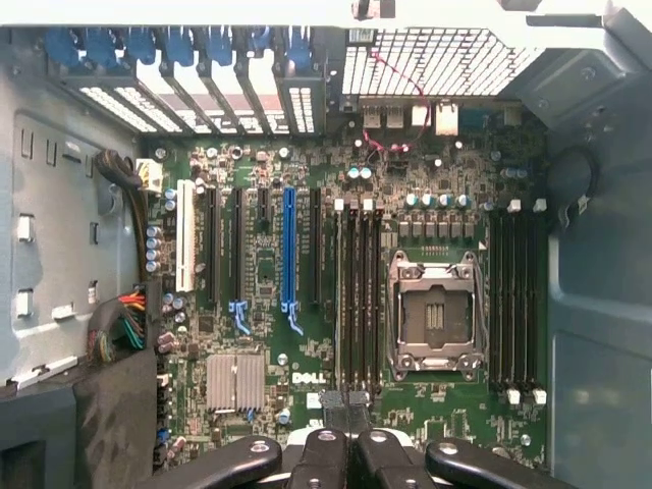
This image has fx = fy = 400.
* **the spot at <160, 309> distance from viewpoint:** 31.4 centimetres
* **the spot at <650, 161> distance from viewpoint:** 22.4 centimetres
* **the spot at <406, 160>/the spot at <29, 49> farther from lens:** the spot at <406, 160>
* **distance to the spot at <345, 373> minus distance to the spot at <506, 87>:** 4.4 centimetres
* **sensor-to-spot at <265, 274> distance:** 32.4 centimetres
* **the spot at <506, 87>–the spot at <160, 309> distance:** 30.3 centimetres
